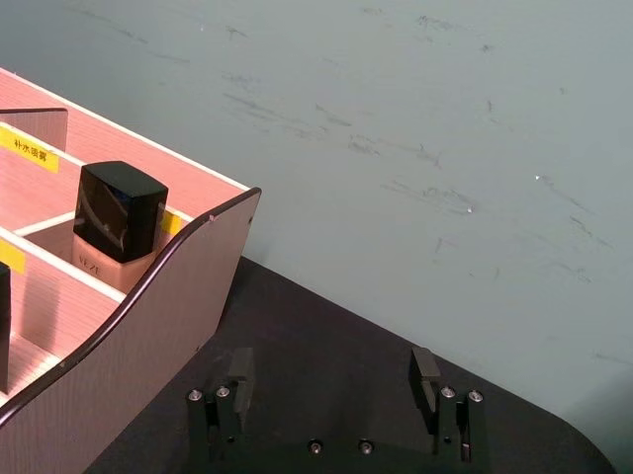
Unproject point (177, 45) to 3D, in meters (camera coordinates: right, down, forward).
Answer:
(-0.141, -0.199, 0.401)

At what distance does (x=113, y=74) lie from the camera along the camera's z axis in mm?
436

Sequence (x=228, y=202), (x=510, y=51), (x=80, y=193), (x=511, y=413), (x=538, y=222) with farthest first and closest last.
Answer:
(x=511, y=413), (x=538, y=222), (x=510, y=51), (x=228, y=202), (x=80, y=193)

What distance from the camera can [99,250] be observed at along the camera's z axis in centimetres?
20.5

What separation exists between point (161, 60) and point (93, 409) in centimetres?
35.8

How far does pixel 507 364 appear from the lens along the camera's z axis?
1.341ft

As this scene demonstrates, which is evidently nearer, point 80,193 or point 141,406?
point 80,193

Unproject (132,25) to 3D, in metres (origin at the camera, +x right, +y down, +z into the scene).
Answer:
(-0.192, -0.225, 0.409)

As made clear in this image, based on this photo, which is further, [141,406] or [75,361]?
[141,406]

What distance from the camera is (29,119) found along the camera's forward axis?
268 millimetres

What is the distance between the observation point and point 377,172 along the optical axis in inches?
15.09

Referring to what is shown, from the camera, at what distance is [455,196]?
1.201 ft

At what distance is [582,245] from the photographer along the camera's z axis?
34.5 centimetres

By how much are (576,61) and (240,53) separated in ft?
0.96

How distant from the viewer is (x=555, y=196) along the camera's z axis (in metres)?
0.34

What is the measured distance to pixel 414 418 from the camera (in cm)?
32.8

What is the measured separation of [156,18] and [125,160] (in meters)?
0.20

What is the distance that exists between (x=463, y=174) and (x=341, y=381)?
21.6 cm

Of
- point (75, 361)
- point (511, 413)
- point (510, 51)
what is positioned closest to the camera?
point (75, 361)

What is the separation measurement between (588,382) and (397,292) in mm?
208

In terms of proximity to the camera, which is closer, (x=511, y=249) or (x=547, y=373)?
(x=511, y=249)

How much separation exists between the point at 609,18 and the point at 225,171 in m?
0.36

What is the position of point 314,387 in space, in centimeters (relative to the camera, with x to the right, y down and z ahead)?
(0.0, 12.4, 31.9)
